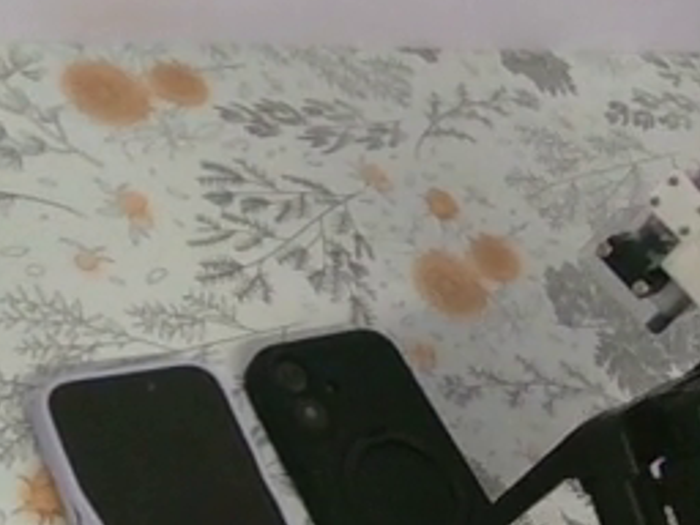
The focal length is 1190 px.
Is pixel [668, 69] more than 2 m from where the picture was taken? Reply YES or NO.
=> NO
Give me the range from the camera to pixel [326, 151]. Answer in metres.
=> 0.591
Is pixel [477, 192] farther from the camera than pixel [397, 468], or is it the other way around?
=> pixel [477, 192]
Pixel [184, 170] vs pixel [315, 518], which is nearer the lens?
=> pixel [315, 518]
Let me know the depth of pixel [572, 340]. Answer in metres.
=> 0.585
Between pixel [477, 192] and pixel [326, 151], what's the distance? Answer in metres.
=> 0.088
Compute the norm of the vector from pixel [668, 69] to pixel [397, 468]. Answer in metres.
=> 0.460
